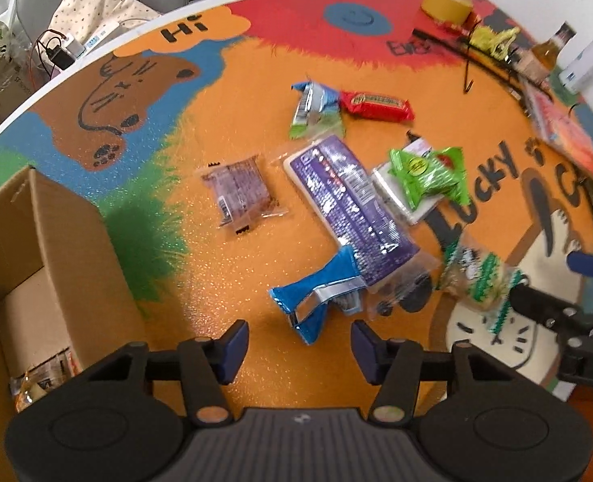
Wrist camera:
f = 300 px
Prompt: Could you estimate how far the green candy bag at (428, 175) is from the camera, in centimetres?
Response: 18.7 cm

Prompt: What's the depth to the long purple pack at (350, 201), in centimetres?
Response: 20.2 cm

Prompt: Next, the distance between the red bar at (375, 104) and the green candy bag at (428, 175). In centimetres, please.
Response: 9.8 cm

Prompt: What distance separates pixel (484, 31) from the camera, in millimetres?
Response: 305 mm

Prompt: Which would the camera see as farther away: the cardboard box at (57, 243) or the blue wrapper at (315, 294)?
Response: the blue wrapper

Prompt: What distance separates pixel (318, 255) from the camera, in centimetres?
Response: 22.0 cm

